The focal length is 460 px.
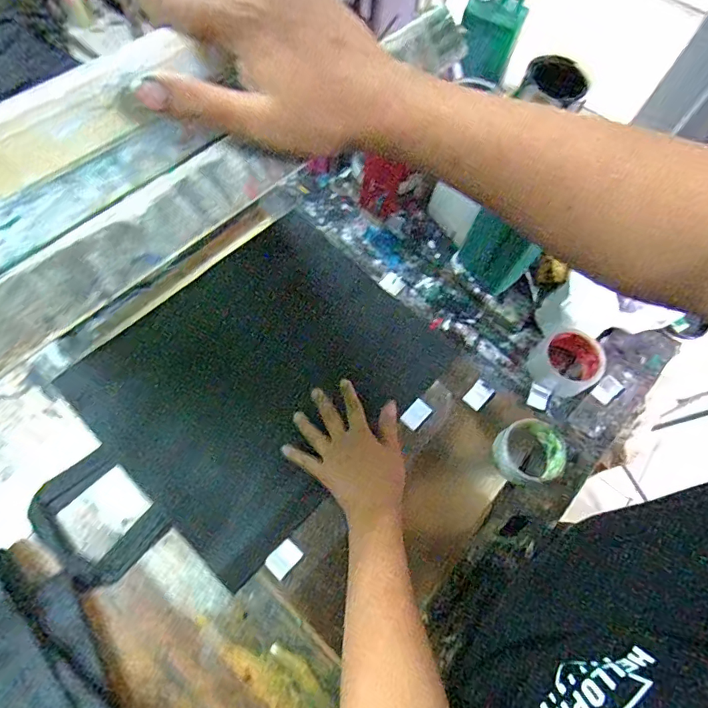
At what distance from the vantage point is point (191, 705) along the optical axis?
0.499 m

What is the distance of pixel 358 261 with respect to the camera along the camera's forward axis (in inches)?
29.32

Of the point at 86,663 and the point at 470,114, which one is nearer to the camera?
the point at 470,114

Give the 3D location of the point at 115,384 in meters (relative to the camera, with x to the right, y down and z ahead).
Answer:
(-0.336, 0.044, 0.643)

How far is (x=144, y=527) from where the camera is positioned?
56.9cm

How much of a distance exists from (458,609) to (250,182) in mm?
506

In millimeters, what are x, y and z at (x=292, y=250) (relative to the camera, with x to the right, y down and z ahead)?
(-101, -170, 749)

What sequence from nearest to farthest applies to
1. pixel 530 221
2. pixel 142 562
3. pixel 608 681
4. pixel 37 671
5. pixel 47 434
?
pixel 608 681 → pixel 530 221 → pixel 37 671 → pixel 142 562 → pixel 47 434

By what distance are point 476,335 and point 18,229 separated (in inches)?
23.55

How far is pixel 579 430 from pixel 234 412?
1.630 ft

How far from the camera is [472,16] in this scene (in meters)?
0.735

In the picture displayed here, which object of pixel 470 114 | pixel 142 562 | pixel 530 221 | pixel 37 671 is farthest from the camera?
pixel 142 562

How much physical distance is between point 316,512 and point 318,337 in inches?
10.01

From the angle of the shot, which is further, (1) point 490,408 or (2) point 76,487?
(1) point 490,408

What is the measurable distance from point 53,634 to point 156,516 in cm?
14.8

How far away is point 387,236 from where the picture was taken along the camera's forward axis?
0.762 m

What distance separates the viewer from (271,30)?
236mm

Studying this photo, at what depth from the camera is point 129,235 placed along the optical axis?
24.4cm

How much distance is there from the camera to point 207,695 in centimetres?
50.5

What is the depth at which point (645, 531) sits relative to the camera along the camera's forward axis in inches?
15.68

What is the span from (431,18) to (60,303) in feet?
1.005

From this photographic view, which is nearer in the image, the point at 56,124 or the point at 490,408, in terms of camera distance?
the point at 56,124

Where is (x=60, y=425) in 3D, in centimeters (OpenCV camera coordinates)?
(-39.2, 9.6, 61.1)
